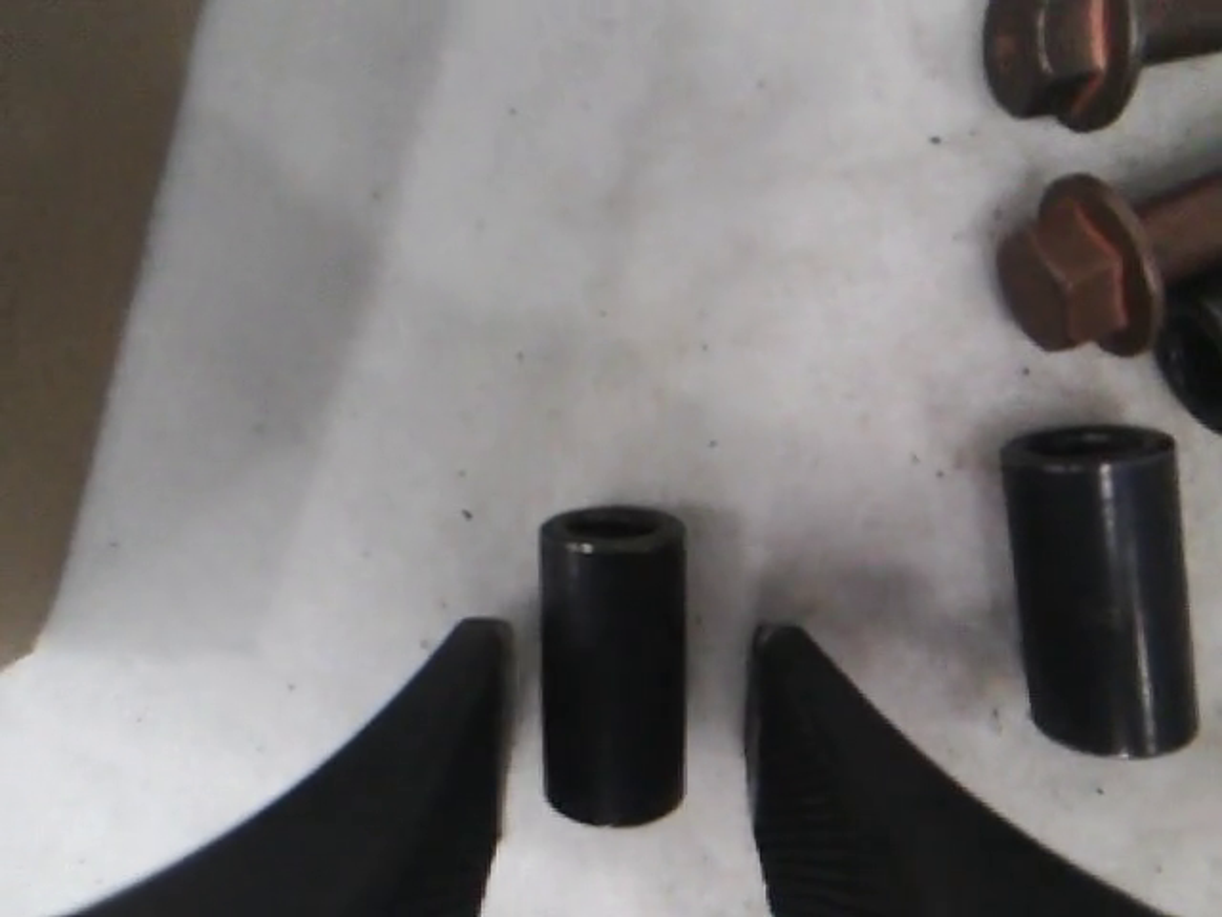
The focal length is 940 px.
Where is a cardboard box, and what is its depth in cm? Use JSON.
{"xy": [90, 67], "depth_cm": 9.7}
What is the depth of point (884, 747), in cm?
8.4
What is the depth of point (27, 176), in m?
0.093
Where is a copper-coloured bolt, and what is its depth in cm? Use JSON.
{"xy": [1089, 272], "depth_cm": 9.7}
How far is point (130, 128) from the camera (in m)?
0.108
